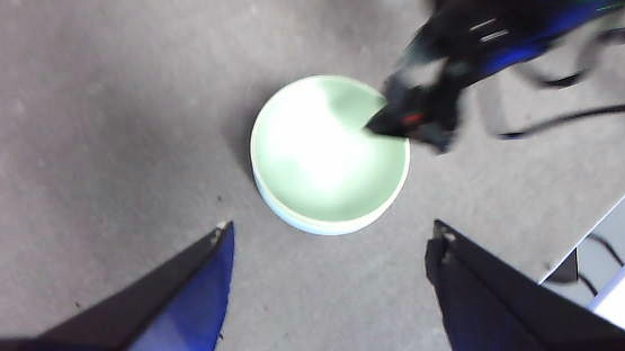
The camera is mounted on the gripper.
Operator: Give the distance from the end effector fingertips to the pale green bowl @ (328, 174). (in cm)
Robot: Around 36.9 cm
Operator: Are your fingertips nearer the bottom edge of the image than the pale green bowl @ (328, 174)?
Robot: Yes
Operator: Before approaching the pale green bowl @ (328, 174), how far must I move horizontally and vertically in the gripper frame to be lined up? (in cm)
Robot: Left: 0.5 cm, down: 14.0 cm
